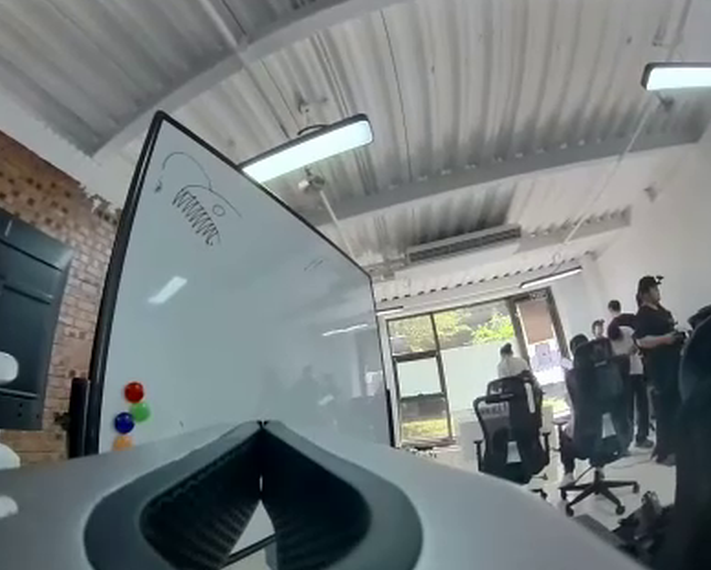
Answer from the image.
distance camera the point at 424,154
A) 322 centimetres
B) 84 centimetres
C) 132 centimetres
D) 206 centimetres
D
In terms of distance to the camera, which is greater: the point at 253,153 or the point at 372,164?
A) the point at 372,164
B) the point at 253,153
A
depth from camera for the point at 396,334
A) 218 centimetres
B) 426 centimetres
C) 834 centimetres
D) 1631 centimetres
B
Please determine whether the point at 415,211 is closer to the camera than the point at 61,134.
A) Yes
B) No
B
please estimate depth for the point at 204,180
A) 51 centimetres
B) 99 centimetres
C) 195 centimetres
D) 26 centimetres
A
